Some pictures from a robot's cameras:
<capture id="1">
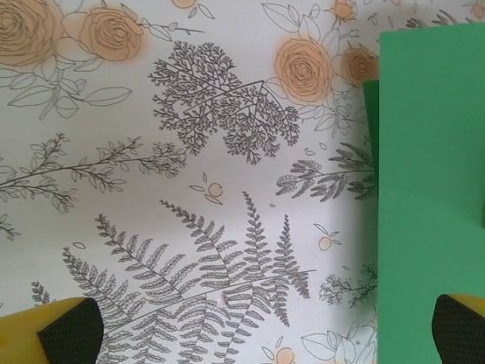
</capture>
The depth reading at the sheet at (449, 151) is 7 inches.
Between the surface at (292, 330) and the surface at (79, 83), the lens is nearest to the surface at (79, 83).
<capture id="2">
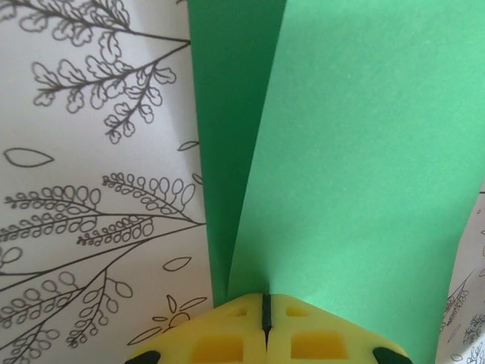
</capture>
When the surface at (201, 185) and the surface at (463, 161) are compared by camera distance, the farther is the surface at (463, 161).
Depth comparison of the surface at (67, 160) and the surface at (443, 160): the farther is the surface at (443, 160).
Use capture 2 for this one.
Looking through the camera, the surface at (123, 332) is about 3 inches away.
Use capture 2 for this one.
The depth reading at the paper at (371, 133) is 4 inches.
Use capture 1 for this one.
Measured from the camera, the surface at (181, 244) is 7 inches away.
